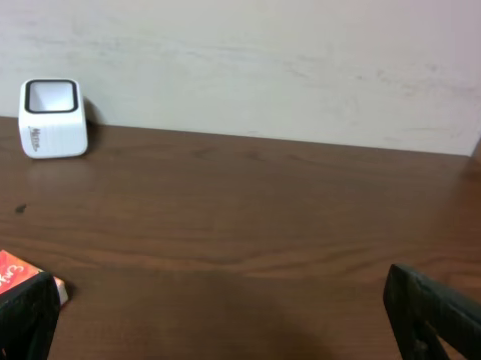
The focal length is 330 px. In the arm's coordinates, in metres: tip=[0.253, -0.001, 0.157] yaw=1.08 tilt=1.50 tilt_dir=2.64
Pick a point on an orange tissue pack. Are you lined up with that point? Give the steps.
Orange tissue pack: at (4, 270)
Spot straight below the gripper: below the image
Error right in the image ~ -0.160 m
Error up in the image ~ 0.126 m
Image right, in the arm's axes = (cos(yaw), sin(yaw)) = (cos(1.08), sin(1.08)) = (0.471, 0.882)
Image up, in the arm's axes = (-sin(yaw), cos(yaw)) = (-0.882, 0.471)
Move = error right * image right + error up * image up = -0.160 * (0.471, 0.882) + 0.126 * (-0.882, 0.471) = (-0.186, -0.082) m
Target = tip + move = (0.253, -0.001) + (-0.186, -0.082) = (0.067, -0.083) m
Distance to move = sqrt((-0.186)**2 + (-0.082)**2) = 0.203 m
Lined up (within 0.02 m)? 0.203 >= 0.02, so no
